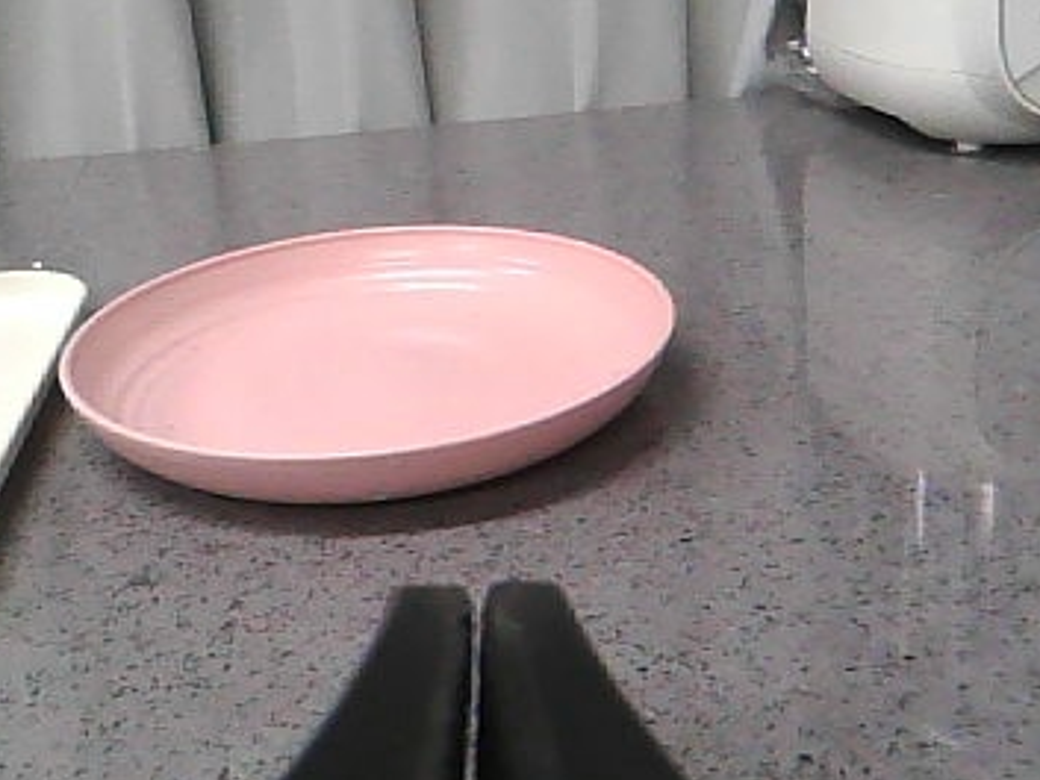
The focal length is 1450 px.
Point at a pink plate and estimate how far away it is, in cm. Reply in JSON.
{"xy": [384, 360], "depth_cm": 50.3}
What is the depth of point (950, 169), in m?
0.700
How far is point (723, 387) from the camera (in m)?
0.481
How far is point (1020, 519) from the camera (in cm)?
39.0
